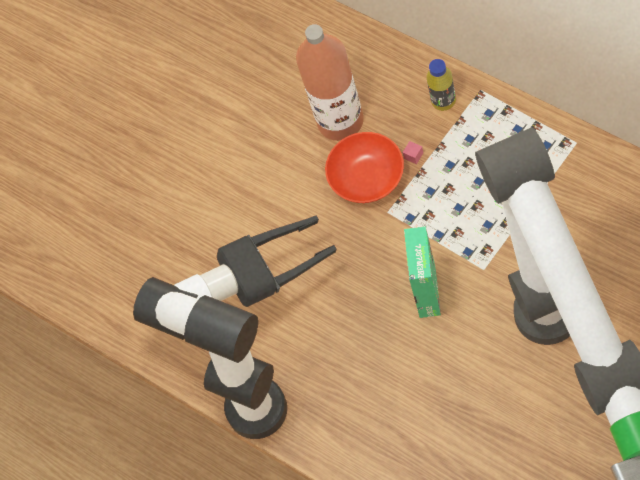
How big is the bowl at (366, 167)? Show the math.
Real size ≈ 14.0 cm
Edges: (325, 167), (402, 167)
Apparent size = 402 - 325 = 77 px
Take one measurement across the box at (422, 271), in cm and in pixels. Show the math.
Real size ≈ 4.6 cm
Edges: (409, 273), (435, 270)
Apparent size = √((435 - 409)² + (273 - 270)²) = 26 px
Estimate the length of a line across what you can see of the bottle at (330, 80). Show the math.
Real size ≈ 8.4 cm
Edges: (305, 88), (351, 75)
Apparent size = √((351 - 305)² + (88 - 75)²) = 48 px
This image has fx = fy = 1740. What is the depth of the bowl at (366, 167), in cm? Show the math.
Distance from the camera = focal length · real size / apparent size = 1740 · 14.0 / 77 = 316.4 cm
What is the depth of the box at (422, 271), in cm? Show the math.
Distance from the camera = focal length · real size / apparent size = 1740 · 4.6 / 26 = 307.8 cm
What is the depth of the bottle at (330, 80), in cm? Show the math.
Distance from the camera = focal length · real size / apparent size = 1740 · 8.4 / 48 = 304.5 cm
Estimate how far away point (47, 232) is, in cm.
322.9
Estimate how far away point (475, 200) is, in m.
3.120
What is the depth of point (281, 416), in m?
2.972
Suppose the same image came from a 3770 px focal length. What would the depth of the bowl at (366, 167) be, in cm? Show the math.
Distance from the camera = focal length · real size / apparent size = 3770 · 14.0 / 77 = 685.5 cm
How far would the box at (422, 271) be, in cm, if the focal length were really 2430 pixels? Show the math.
Distance from the camera = focal length · real size / apparent size = 2430 · 4.6 / 26 = 429.9 cm
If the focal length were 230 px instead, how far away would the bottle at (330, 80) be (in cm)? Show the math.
Distance from the camera = focal length · real size / apparent size = 230 · 8.4 / 48 = 40.2 cm
